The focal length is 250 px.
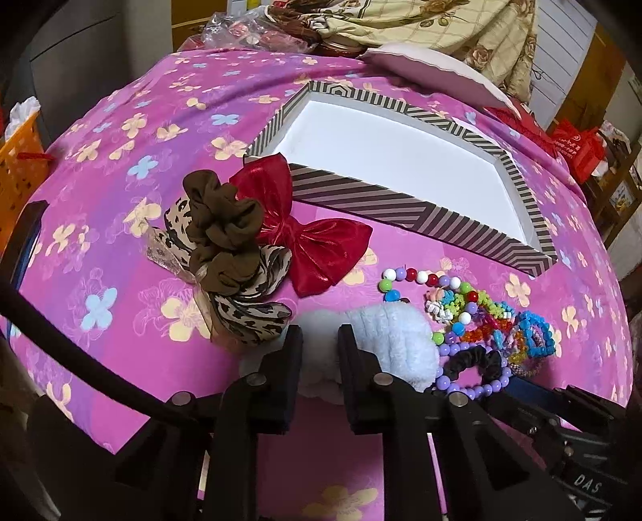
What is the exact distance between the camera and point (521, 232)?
240 millimetres

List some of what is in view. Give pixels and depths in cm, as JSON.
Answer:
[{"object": "fluffy white scrunchie", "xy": [393, 337], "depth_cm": 11.4}, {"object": "leopard bow", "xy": [244, 313], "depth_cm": 13.5}, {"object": "striped box", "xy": [417, 211], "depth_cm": 18.1}, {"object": "red bow", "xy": [305, 241], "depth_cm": 16.2}, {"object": "brown scrunchie", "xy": [224, 237], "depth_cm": 11.3}]

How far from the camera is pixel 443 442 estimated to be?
5.8 cm

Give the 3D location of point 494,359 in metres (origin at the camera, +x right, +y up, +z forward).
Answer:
(0.123, -0.064, 0.136)

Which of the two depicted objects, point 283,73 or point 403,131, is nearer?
point 403,131

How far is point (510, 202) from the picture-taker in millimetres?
268

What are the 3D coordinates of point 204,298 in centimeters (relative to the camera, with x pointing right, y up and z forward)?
(-7.1, -1.8, 13.6)

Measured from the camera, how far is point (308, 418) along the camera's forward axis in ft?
0.41

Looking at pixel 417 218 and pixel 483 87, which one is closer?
pixel 417 218

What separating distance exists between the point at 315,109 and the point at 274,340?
1.017 ft

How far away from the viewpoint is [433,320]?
0.17 meters

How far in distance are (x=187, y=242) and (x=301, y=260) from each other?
0.08 meters

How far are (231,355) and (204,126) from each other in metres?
0.28

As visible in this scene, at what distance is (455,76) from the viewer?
36.9 cm

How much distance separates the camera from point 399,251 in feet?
0.63

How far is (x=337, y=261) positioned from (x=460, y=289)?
0.320ft

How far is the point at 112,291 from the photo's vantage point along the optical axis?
5.41 inches

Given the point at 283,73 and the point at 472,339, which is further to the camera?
the point at 283,73
